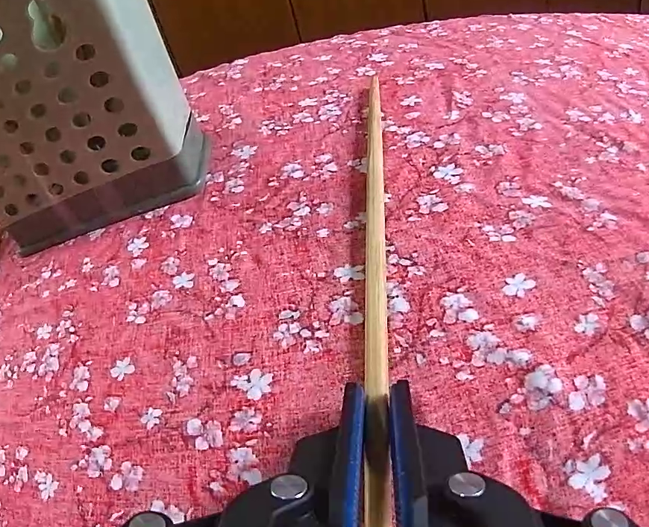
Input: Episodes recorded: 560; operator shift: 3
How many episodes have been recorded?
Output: 560 episodes
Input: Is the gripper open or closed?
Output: Nearly closed
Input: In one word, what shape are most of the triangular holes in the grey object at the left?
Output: Round
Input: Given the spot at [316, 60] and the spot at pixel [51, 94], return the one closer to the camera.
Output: the spot at pixel [51, 94]
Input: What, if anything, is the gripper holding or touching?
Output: It is holding a thin wooden stick that tapers to a point.
